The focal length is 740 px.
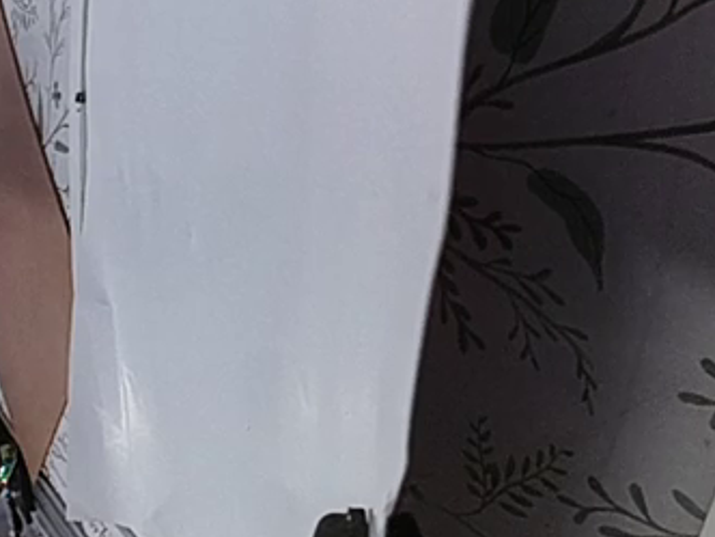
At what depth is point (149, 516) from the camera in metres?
0.344

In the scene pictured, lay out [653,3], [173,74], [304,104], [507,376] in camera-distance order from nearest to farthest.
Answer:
[653,3]
[507,376]
[304,104]
[173,74]

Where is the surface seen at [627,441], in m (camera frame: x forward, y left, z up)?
(0.144, -0.055, -0.037)

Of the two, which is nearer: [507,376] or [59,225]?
[507,376]

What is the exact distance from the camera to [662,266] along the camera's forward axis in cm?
13.1

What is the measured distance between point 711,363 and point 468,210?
64 mm

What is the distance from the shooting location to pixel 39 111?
39.1 centimetres

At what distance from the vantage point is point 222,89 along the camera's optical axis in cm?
23.0

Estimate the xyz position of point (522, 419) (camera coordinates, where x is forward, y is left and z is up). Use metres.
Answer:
(0.164, -0.037, -0.035)

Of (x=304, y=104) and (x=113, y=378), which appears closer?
(x=304, y=104)

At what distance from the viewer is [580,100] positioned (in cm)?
13.7

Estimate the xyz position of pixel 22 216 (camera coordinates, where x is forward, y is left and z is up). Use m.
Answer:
(0.444, 0.218, 0.029)

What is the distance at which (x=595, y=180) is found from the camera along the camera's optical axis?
0.138 meters

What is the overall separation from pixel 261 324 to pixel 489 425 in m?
0.090

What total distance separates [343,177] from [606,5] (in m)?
0.085

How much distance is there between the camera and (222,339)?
0.256m

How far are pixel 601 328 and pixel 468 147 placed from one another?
0.050 metres

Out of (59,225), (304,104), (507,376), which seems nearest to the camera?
(507,376)

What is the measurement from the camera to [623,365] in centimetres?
14.1

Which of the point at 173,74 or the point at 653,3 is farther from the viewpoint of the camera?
the point at 173,74

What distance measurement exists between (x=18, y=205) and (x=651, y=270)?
42.6cm

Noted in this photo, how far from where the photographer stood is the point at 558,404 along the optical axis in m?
0.156

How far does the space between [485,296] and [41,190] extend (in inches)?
12.79
